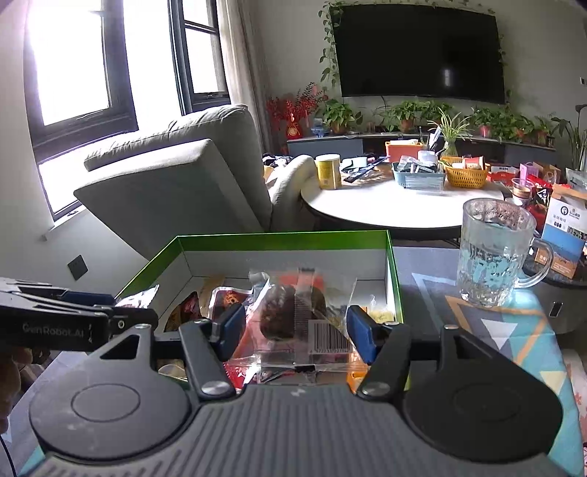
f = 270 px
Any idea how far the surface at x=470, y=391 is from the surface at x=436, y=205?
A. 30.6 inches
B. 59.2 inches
A
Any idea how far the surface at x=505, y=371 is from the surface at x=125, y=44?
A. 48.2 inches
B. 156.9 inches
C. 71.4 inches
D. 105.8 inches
C
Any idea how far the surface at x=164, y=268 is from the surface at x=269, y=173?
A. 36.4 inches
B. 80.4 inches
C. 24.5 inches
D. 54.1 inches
A
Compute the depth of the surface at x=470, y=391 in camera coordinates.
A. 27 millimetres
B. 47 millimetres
B
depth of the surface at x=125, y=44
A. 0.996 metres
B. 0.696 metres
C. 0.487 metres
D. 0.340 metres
A
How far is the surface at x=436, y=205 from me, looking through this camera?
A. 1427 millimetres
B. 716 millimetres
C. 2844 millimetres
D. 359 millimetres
B
